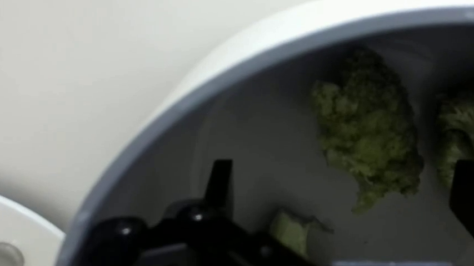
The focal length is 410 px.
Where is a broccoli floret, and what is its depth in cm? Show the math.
Position in the image: (361, 107)
Edges: (344, 65), (390, 192)
Apparent size = √((390 − 344)² + (192 − 65)²) = 135 px
Physical size ≈ 6.1 cm
Depth = focal length × physical size / apparent size = 410 × 6.1 / 135 = 18.5 cm
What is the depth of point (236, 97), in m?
0.197
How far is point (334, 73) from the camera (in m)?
0.190
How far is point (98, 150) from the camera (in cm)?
21.7
